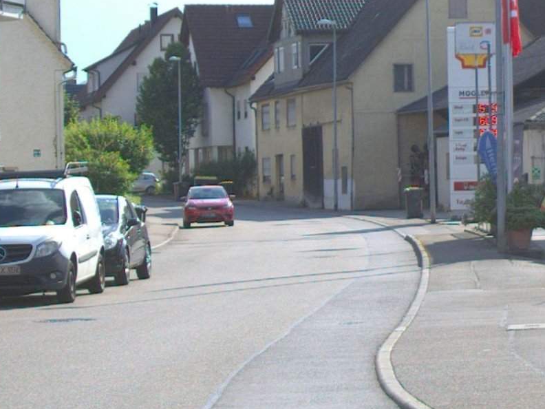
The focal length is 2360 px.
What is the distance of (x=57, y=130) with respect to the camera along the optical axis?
7088 centimetres

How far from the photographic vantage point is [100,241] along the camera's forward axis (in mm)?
33303

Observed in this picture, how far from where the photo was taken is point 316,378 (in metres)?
18.2

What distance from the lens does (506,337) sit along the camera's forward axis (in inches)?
846

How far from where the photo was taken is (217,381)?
1792cm

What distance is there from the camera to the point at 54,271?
32351 mm

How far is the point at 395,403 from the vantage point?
15798 mm
